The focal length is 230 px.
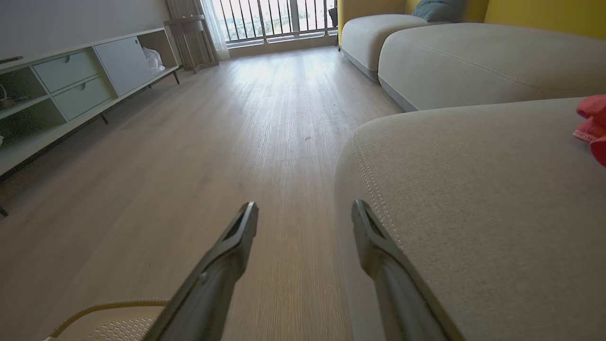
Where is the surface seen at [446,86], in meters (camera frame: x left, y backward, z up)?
(-0.465, -0.752, 0.275)

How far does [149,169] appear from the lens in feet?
3.369

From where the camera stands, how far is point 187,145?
1167 mm

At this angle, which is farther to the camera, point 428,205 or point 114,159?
point 114,159

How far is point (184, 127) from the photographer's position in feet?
4.472

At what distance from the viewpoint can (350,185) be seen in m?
0.342

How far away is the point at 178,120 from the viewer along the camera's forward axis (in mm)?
1463

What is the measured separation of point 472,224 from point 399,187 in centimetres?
7.8

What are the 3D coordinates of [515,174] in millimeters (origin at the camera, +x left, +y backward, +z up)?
(-209, -225, -3)

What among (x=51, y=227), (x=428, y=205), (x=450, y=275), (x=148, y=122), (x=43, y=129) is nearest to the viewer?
(x=450, y=275)

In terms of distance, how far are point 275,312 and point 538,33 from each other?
3.601ft

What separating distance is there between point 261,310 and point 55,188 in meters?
1.162

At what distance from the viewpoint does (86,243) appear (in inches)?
28.43

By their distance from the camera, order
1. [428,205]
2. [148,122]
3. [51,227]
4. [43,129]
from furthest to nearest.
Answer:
[148,122] > [43,129] > [51,227] > [428,205]

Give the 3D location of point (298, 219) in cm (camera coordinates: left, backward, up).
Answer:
(1.4, -70.1, -14.5)

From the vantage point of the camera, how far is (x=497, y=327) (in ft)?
0.464

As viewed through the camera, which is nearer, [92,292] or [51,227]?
[92,292]

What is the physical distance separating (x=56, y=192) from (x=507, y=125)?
1517mm

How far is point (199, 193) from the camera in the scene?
846 mm

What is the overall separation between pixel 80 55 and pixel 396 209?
1742mm

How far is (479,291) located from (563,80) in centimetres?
55.9

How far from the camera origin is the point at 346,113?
48.91 inches

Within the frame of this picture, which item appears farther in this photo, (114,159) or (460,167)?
(114,159)
